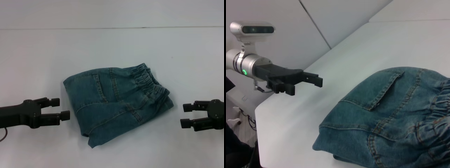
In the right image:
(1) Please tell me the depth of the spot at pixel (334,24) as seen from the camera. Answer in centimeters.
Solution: 93.3
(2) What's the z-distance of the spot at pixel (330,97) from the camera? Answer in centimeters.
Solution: 59.9
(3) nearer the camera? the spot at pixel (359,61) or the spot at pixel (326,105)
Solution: spot at pixel (326,105)
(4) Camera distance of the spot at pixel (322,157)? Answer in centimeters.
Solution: 41.8
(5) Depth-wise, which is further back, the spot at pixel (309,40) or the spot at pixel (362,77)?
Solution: spot at pixel (309,40)
